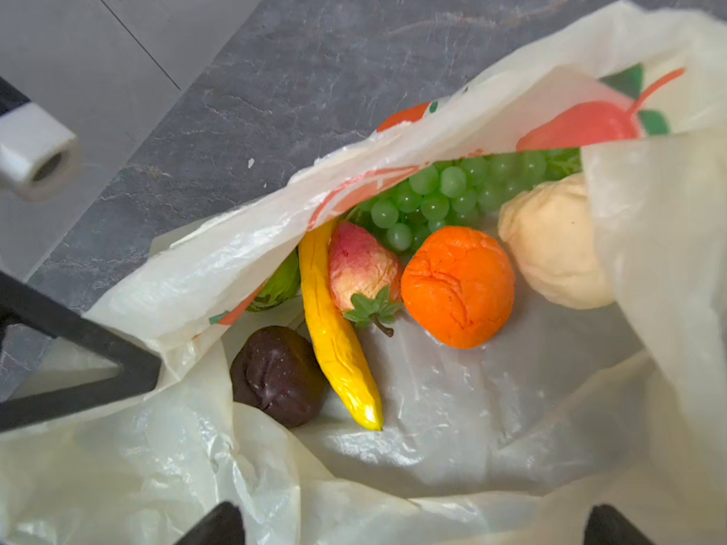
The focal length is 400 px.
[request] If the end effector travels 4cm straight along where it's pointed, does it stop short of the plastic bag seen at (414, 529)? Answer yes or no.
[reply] yes
